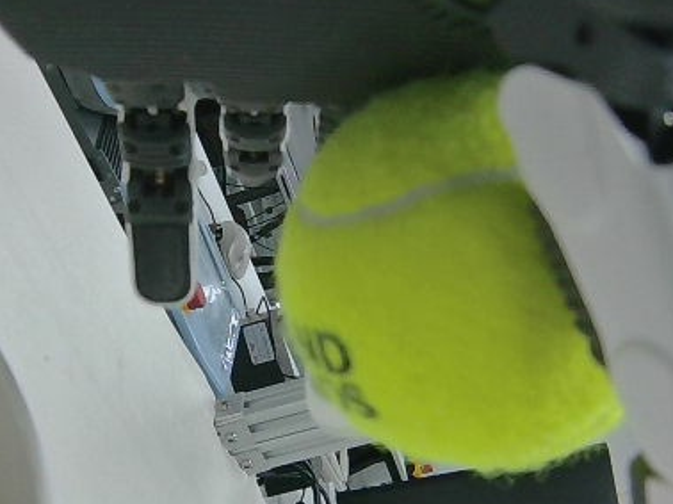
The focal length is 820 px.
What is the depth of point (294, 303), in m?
0.109
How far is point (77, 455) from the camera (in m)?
0.415
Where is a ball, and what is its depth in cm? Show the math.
Location: (435, 325)
Edge pixels: (358, 110), (492, 473)
Size in pixels = sqrt((492 - 358)^2 + (473 - 110)^2) = 387 px
True size: about 4.9 cm
Depth = focal length * true size / size in pixels = 820 * 4.9 / 387 = 10.4 cm
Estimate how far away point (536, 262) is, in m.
0.094
